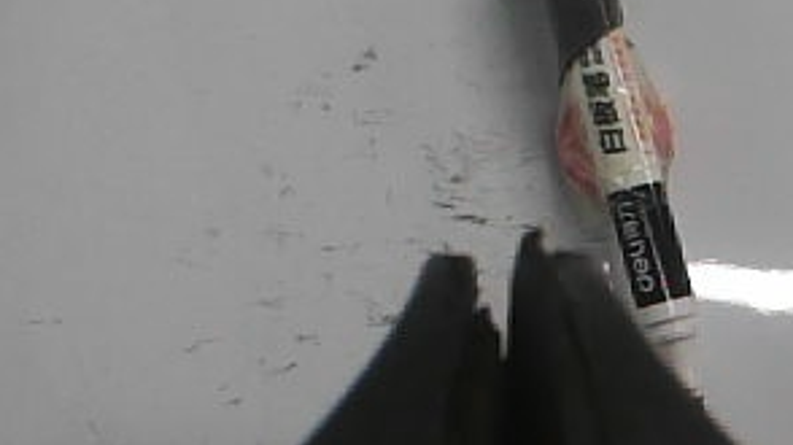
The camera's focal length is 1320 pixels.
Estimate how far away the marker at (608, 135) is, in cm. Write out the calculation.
Actual size ≈ 2.8 cm
Opposite edges: (560, 145), (671, 124)
Apparent size = √((671 − 560)² + (145 − 124)²) = 113 px
Depth = focal length × actual size / apparent size = 1320 × 2.8 / 113 = 32.7 cm
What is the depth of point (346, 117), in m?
0.346
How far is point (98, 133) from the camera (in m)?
0.344
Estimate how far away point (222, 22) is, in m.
0.351
